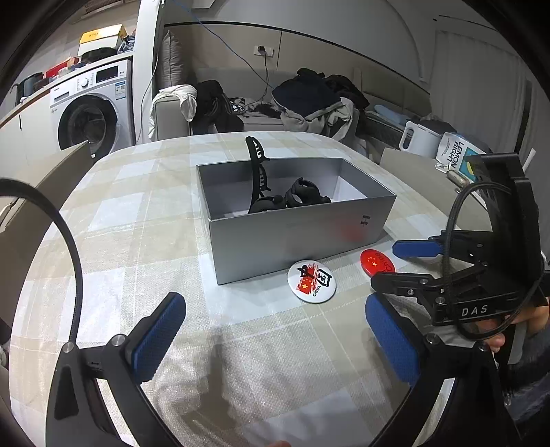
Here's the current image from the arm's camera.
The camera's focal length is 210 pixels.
range to point 125,94 (centimetres) = 78.2
farther from lens, point 394,174 or point 396,249 = point 394,174
sensor-to-point 395,140 distance (centimetres) = 160.8
depth to point 374,312 (centimetres) = 9.8
point 241,57 depth (from camera) (centimetres) = 128.9
point 167,96 distance from viewpoint (centimetres) = 82.0
